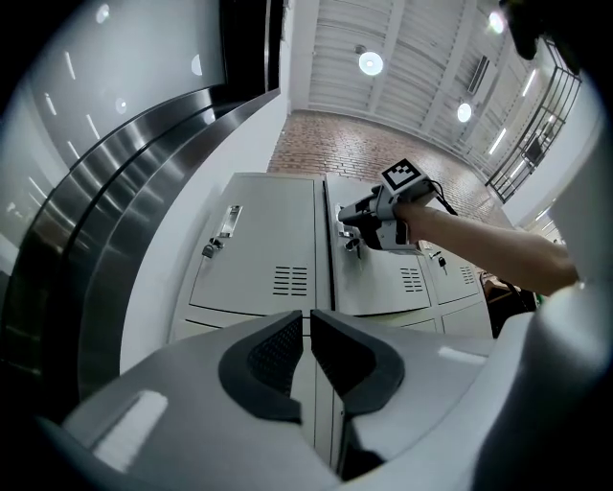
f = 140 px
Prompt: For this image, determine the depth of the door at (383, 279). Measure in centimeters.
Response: 30.9 centimeters

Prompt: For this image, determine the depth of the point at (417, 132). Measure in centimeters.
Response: 279.8 centimeters

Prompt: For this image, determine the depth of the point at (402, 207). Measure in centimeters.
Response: 20.9 centimeters

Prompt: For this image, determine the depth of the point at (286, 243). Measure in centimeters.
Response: 33.4 centimeters

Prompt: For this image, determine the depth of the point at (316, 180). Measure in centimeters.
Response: 47.5 centimeters

